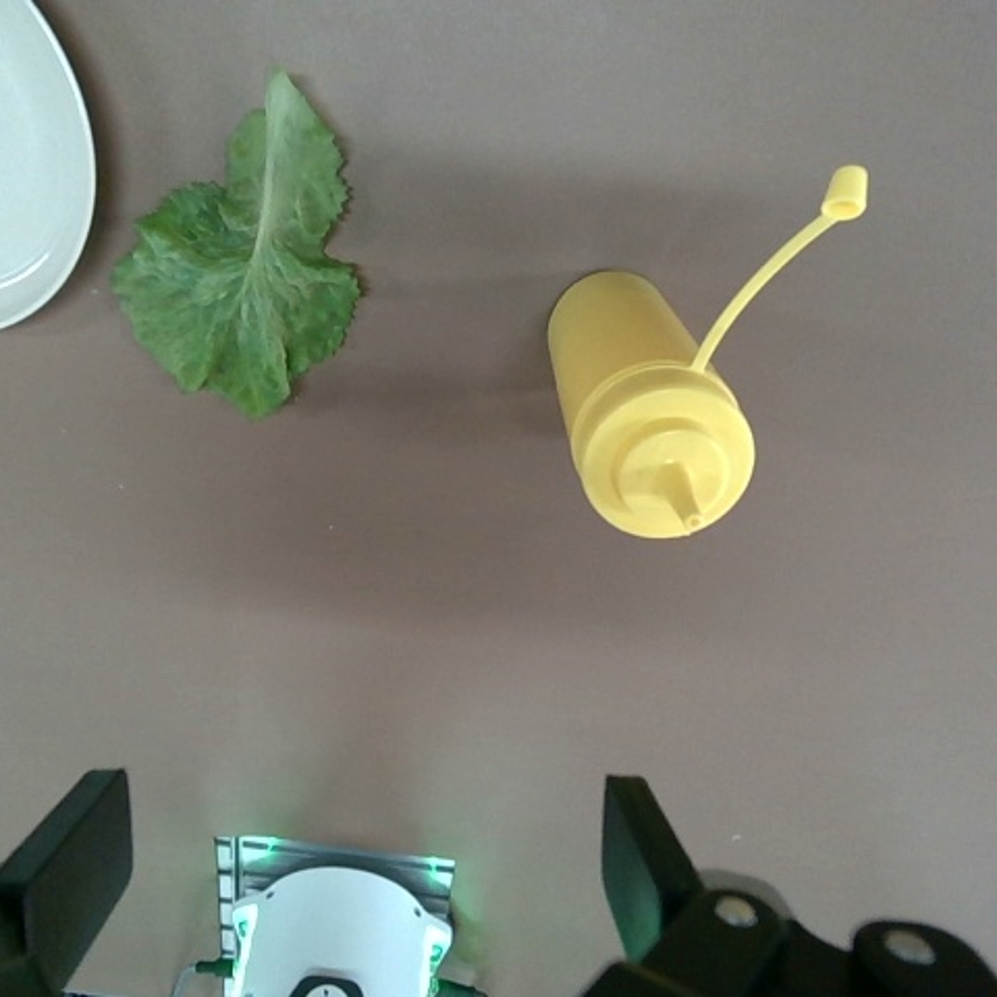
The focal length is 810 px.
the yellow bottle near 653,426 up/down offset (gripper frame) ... 7 cm up
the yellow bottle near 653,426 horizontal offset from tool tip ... 9 cm right
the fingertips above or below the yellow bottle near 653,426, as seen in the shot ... below
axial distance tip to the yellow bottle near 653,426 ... 12 cm
